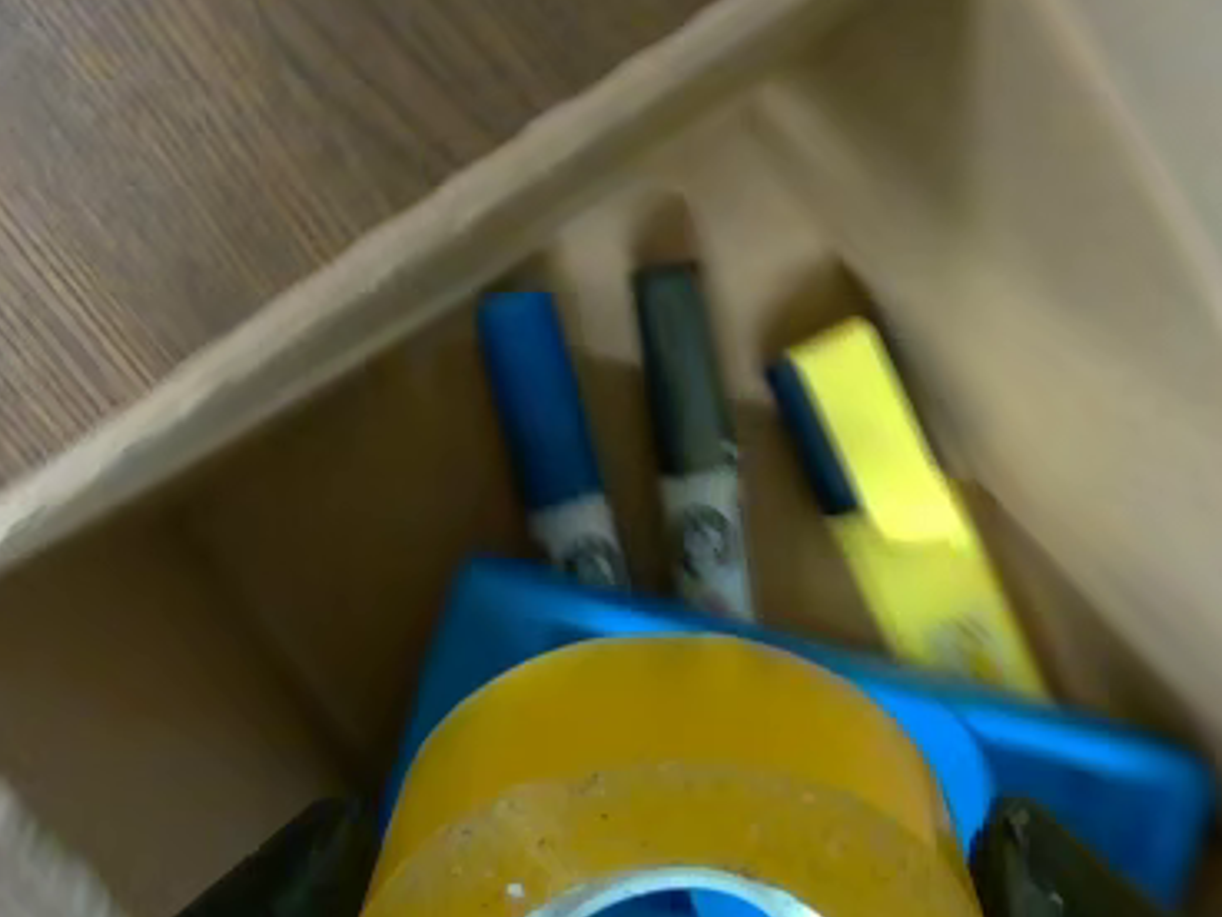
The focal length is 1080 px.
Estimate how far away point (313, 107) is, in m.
0.20
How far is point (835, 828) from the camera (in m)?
0.07
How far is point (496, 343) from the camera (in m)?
0.20
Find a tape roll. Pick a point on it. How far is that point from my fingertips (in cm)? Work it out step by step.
Where the fingertips would meet: at (678, 850), depth ≈ 9.5 cm
Tape roll: at (652, 765), depth ≈ 7.4 cm
Ahead = object depth − fingertip depth = 7.4 − 9.5 = -2.1 cm
Right of the fingertips ≈ -0.2 cm
Down from the fingertips ≈ -1.3 cm
Straight-line distance = √(ahead² + right² + down²) = √((-2.1)² + (-0.2)² + (-1.3)²) = 2.5 cm
